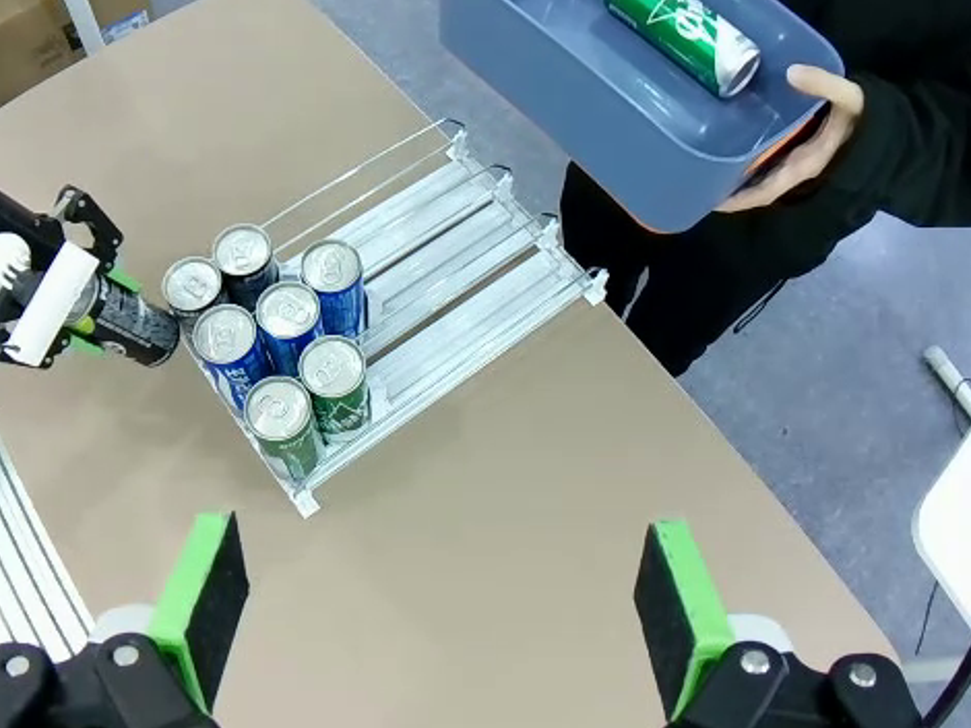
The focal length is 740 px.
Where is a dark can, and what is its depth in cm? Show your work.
Position in the image: (244, 249)
Endpoints: (224, 274), (273, 256)
Size in the image = √((273 - 224)² + (274 - 256)²) = 52 px
True size ≈ 4.5 cm
Depth = focal length · true size / size in the image = 740 · 4.5 / 52 = 64.0 cm
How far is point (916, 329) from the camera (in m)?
1.817
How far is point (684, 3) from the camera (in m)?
0.522
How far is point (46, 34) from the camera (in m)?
1.747
